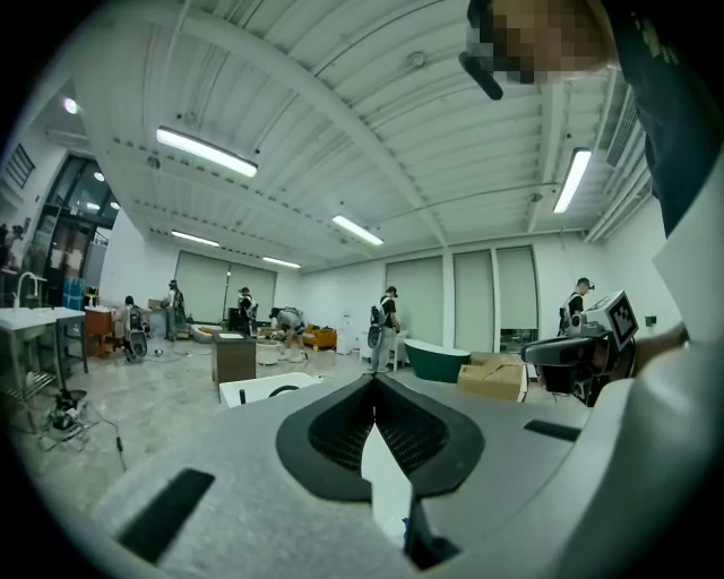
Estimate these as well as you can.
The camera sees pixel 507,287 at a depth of 2.72 meters.
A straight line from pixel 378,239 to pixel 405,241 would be 1.05 meters long.
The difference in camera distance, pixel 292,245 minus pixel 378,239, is 1.30 meters.
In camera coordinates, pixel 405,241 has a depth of 3.76 meters.
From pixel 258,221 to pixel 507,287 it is 5.03 meters.
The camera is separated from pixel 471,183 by 1.82 meters.
